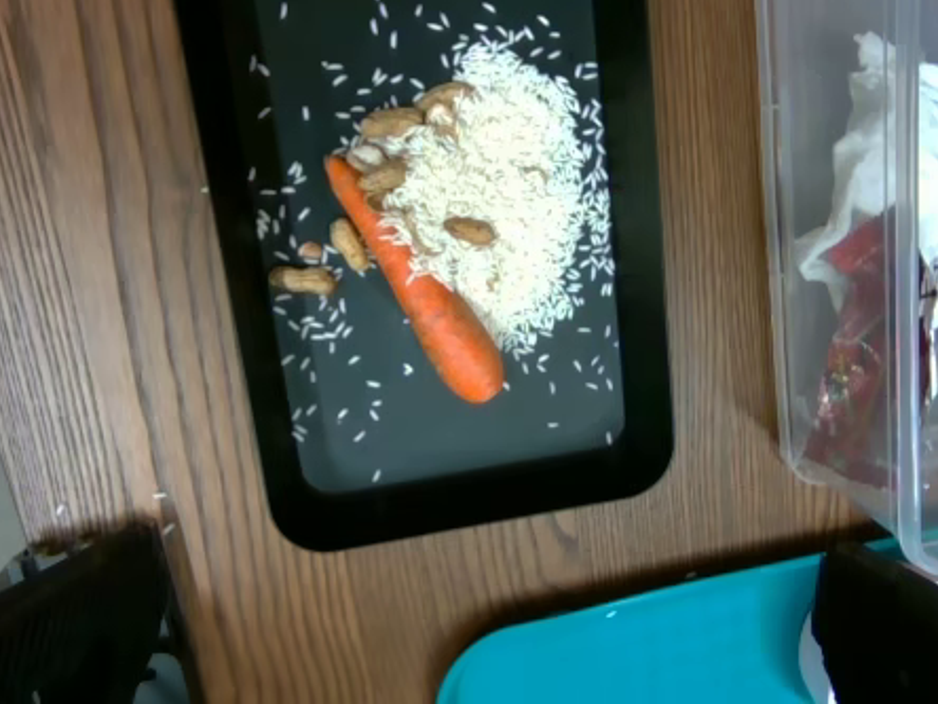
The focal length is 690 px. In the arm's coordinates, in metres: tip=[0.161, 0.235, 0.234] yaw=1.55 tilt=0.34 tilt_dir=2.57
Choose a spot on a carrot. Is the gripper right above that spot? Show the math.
Carrot: pixel (459, 347)
Spot straight below the gripper: (399, 315)
Error right in the picture: about 0.026 m
Error up in the picture: about -0.012 m
Picture right, in the arm's axes = (cos(yaw), sin(yaw)) = (cos(1.55), sin(1.55)) = (0.021, 1.000)
Picture up, in the arm's axes = (-sin(yaw), cos(yaw)) = (-1.000, 0.021)
Move = error right * picture right + error up * picture up = 0.026 * (0.021, 1.000) + (-0.012) * (-1.000, 0.021) = (0.013, 0.026) m
New position = tip + move = (0.161, 0.235) + (0.013, 0.026) = (0.174, 0.261) m
Length of the move = sqrt(0.013^2 + 0.026^2) = 0.029 m
Lined up (within 0.02 m)? 0.029 >= 0.02, so no
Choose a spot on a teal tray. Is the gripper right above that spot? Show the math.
Teal tray: pixel (693, 641)
Spot straight below the gripper: (399, 315)
Error right in the picture: about 0.164 m
Error up in the picture: about -0.193 m
Picture right, in the arm's axes = (cos(yaw), sin(yaw)) = (cos(1.55), sin(1.55)) = (0.021, 1.000)
Picture up, in the arm's axes = (-sin(yaw), cos(yaw)) = (-1.000, 0.021)
Move = error right * picture right + error up * picture up = 0.164 * (0.021, 1.000) + (-0.193) * (-1.000, 0.021) = (0.196, 0.160) m
New position = tip + move = (0.161, 0.235) + (0.196, 0.160) = (0.357, 0.395) m
Length of the move = sqrt(0.196^2 + 0.160^2) = 0.253 m
Lined up (within 0.02 m)? 0.253 >= 0.02, so no
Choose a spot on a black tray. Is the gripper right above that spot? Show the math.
Black tray: pixel (567, 447)
Spot straight below the gripper: (399, 315)
Error right in the picture: about 0.085 m
Error up in the picture: about -0.071 m
Picture right, in the arm's axes = (cos(yaw), sin(yaw)) = (cos(1.55), sin(1.55)) = (0.021, 1.000)
Picture up, in the arm's axes = (-sin(yaw), cos(yaw)) = (-1.000, 0.021)
Move = error right * picture right + error up * picture up = 0.085 * (0.021, 1.000) + (-0.071) * (-1.000, 0.021) = (0.073, 0.084) m
New position = tip + move = (0.161, 0.235) + (0.073, 0.084) = (0.234, 0.319) m
Length of the move = sqrt(0.073^2 + 0.084^2) = 0.111 m
Lined up (within 0.02 m)? 0.111 >= 0.02, so no
